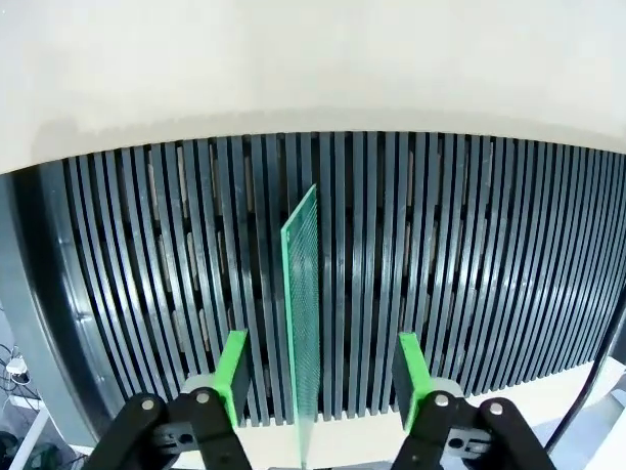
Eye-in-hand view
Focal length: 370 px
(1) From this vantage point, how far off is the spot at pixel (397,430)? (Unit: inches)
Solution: Around 10.1in.
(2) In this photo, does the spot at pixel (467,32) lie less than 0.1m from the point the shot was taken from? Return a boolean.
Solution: False
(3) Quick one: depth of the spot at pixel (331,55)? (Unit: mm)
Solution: Approximately 174mm.
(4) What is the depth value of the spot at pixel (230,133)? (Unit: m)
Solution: It's 0.181m away.
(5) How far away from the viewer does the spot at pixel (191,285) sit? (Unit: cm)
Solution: Around 18.4cm.
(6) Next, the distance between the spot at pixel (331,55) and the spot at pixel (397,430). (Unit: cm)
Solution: That's roughly 26.7cm.
